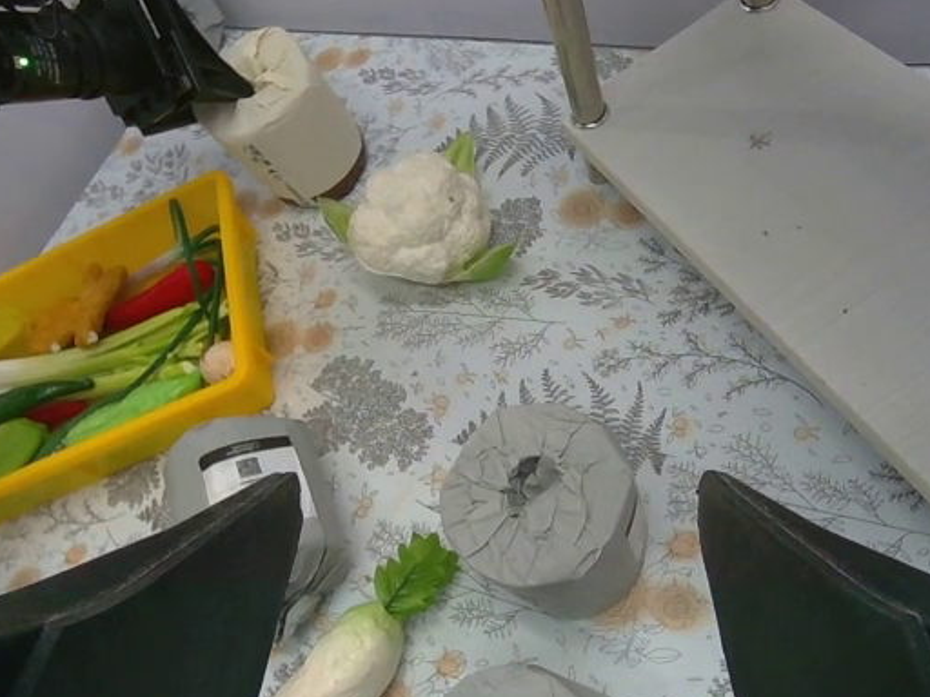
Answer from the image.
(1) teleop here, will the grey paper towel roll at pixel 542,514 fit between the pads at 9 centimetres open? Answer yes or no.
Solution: no
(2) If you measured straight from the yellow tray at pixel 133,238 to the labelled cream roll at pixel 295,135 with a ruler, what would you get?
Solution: about 20.0 centimetres
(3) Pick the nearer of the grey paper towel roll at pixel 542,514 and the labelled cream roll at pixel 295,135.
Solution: the grey paper towel roll
